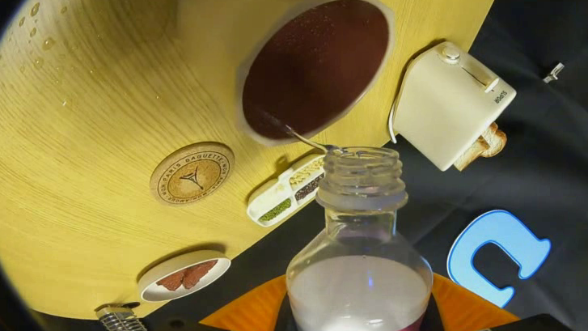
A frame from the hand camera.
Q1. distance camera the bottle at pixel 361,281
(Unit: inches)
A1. about 3.3 inches

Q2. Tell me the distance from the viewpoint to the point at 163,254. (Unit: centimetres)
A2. about 32.0 centimetres

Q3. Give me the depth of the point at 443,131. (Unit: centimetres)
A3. about 36.6 centimetres

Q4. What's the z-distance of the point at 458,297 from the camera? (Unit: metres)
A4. about 0.083 metres

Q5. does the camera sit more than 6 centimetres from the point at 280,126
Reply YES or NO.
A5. YES

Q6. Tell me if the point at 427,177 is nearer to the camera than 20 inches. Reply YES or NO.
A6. NO

